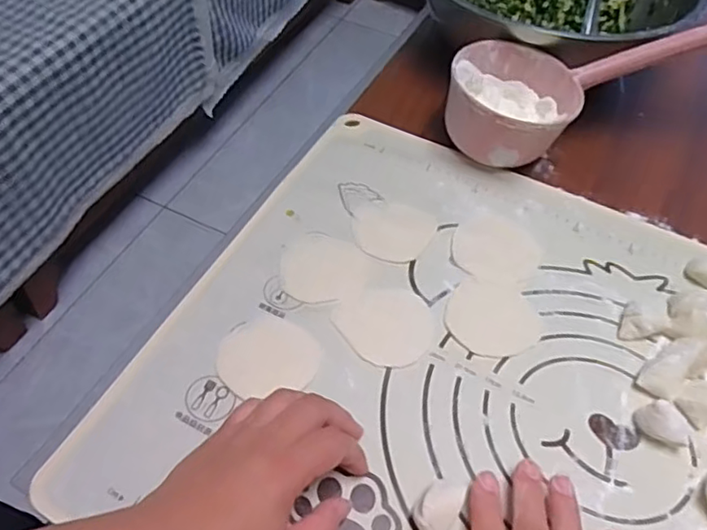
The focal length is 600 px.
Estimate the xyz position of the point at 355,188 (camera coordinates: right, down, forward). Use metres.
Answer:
(0.002, -0.071, 0.558)

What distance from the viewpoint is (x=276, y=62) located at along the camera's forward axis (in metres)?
1.487

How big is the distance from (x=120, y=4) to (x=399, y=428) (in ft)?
2.511

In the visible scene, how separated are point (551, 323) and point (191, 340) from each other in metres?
0.280

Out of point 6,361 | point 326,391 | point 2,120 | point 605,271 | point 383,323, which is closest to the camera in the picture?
point 326,391

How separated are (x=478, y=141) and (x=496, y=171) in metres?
0.043

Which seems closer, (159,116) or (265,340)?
(265,340)

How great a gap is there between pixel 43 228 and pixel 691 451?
32.92 inches

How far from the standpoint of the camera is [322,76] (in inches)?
58.50

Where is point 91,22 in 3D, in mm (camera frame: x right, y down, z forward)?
(-370, -344, 830)

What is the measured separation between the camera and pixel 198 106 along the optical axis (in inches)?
44.80

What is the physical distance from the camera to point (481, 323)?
0.480m

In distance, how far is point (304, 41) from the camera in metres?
1.560

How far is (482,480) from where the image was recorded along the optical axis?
15.12 inches

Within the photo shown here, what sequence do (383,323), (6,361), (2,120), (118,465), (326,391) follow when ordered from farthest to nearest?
(6,361), (2,120), (383,323), (326,391), (118,465)

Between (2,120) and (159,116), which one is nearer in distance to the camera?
(2,120)

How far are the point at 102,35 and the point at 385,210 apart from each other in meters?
0.564

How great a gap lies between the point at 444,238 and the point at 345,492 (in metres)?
0.233

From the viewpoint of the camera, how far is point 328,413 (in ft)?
1.247

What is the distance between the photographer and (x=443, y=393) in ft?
1.440

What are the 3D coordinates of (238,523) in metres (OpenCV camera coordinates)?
(-0.062, 0.140, 0.323)

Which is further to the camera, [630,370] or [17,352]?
[17,352]

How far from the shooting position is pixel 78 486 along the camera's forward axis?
0.369m
